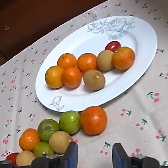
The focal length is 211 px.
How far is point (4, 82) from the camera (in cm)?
44.2
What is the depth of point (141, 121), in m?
0.219
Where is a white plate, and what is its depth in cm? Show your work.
Location: (141, 41)
Endpoints: (38, 99), (152, 28)
Span in pixels = sqrt((152 - 38)**2 + (99 - 28)**2) = 134 px
Actual span ~ 20.0 cm
Distance = focal length * actual span / span in pixels = 211 * 20.0 / 134 = 31.5 cm
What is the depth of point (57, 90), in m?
0.312
